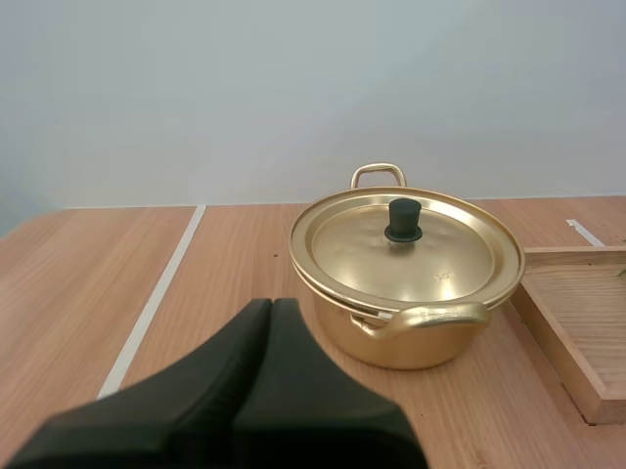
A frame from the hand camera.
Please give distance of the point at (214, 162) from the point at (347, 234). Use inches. 9.7
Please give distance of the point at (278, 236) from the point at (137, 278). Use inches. 5.9
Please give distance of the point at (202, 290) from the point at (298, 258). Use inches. 5.4
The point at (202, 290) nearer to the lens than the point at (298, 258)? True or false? False
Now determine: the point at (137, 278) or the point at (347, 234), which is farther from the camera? point at (137, 278)
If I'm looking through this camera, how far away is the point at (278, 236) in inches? 16.9
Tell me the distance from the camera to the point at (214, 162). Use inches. 18.3
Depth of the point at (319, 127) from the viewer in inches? 17.5
